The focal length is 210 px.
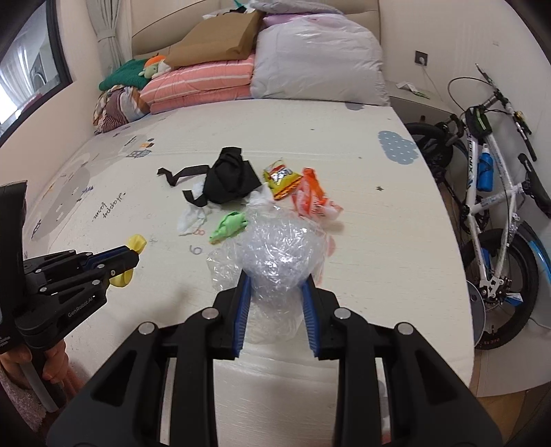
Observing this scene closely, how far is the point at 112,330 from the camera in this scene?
22.5 cm

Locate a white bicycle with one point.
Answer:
[492,193]

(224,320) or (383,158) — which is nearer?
(224,320)

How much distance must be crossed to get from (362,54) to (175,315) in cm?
86.7

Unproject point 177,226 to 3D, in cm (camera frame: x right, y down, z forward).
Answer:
(-17.2, 0.9, 34.8)

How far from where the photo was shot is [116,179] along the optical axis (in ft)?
1.592

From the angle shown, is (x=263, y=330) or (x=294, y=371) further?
(x=294, y=371)

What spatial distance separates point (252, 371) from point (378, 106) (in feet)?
2.704

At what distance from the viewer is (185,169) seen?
0.422m

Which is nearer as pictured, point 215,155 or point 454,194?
point 215,155

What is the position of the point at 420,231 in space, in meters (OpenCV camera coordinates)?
(0.240, 0.017, 0.289)

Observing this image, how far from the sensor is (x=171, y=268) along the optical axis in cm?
29.5

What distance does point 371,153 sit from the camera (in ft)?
1.418

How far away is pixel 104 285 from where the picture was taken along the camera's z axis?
121 mm

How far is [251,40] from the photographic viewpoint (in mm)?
604

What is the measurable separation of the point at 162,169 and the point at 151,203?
10.7cm

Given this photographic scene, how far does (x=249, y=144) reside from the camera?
0.498 meters

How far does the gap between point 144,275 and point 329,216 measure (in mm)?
303
